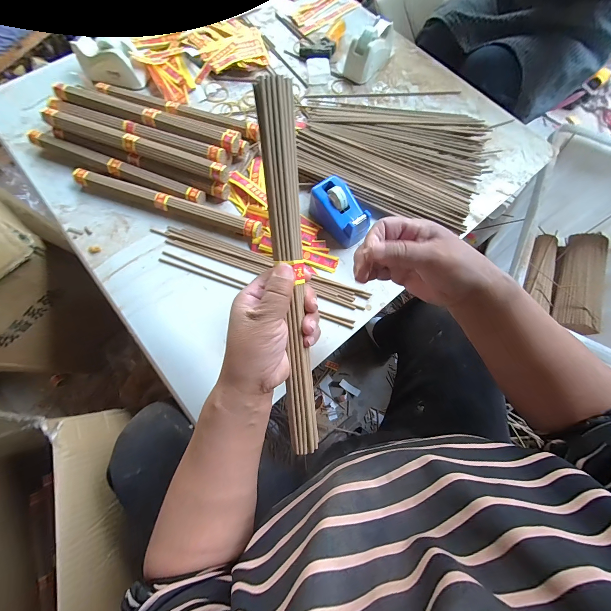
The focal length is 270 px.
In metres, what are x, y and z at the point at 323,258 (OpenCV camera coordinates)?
(0.029, -0.075, 0.421)

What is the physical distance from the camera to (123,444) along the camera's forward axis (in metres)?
0.327

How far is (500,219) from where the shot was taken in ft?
2.581

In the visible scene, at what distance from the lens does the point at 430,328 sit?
1.335 ft

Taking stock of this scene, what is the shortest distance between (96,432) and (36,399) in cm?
55.5

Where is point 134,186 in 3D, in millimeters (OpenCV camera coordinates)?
(-281, -195, 435)

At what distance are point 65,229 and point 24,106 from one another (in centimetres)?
30.4

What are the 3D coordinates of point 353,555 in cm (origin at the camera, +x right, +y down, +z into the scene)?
(3.1, 16.2, 17.2)

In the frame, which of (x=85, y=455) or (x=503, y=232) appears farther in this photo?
(x=503, y=232)

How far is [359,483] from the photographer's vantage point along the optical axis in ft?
0.695

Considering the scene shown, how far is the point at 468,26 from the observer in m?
0.559

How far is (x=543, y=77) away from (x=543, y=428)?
2.505 ft

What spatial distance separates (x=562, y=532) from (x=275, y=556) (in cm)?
17.9

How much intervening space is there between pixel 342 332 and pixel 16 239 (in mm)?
580

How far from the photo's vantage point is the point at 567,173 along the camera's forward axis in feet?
2.408

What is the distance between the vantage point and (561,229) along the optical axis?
0.820 m

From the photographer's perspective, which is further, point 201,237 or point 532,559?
point 201,237

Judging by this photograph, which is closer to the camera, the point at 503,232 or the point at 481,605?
the point at 481,605

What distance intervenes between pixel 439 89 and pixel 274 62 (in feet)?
1.135

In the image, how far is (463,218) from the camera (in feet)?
1.433

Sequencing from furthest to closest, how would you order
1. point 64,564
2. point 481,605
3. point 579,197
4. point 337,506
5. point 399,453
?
point 579,197, point 64,564, point 399,453, point 337,506, point 481,605

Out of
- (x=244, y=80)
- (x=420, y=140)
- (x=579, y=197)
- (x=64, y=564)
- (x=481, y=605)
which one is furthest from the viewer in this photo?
(x=579, y=197)

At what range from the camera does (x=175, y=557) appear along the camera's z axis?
0.210 metres
